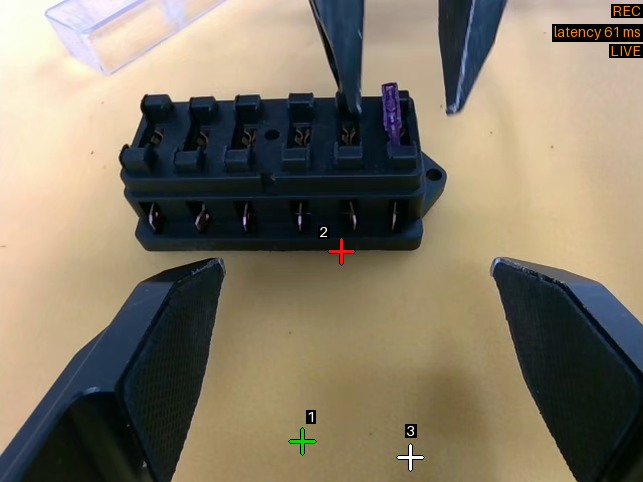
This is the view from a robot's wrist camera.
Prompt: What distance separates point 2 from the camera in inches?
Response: 5.1 in

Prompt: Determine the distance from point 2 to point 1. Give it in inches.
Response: 2.3 in

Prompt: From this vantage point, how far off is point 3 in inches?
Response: 3.8 in

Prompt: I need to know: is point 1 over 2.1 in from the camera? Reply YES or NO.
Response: YES

